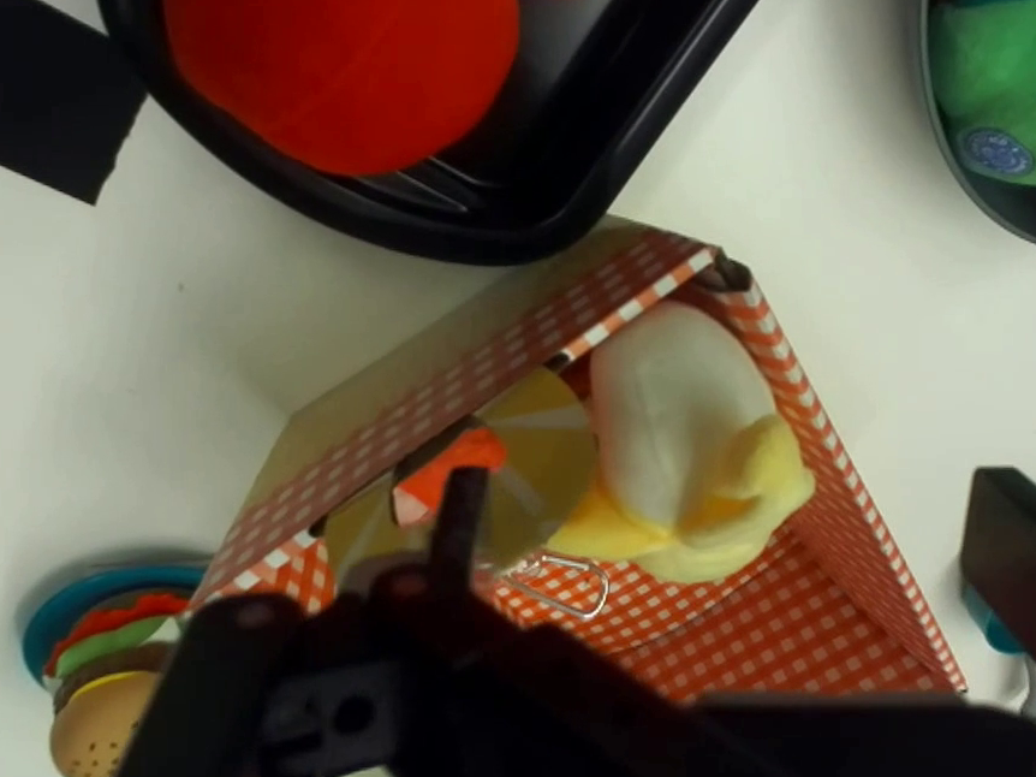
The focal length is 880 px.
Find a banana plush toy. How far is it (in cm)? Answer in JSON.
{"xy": [703, 479], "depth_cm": 21.1}
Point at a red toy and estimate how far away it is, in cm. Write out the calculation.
Pixel: (345, 46)
Edges: (176, 61), (512, 61)
Apparent size = 512 - 176 = 336 px
Physical size ≈ 7.6 cm
Depth = focal length × physical size / apparent size = 880 × 7.6 / 336 = 19.9 cm
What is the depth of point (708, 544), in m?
0.21
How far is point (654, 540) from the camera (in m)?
0.22
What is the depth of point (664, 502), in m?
0.21
